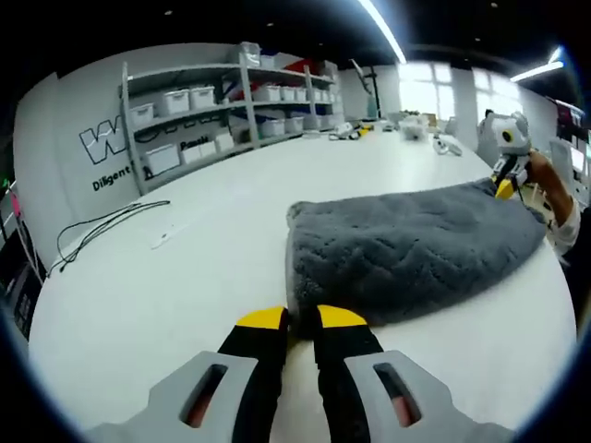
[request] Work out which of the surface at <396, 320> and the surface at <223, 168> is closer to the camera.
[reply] surface at <396, 320>
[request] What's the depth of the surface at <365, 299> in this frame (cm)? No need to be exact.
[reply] 12
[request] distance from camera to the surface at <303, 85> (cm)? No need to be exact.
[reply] 374
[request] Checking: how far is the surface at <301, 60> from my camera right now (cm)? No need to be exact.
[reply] 380
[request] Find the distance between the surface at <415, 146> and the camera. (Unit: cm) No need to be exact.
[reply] 72
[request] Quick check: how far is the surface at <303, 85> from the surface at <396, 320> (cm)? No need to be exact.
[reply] 483
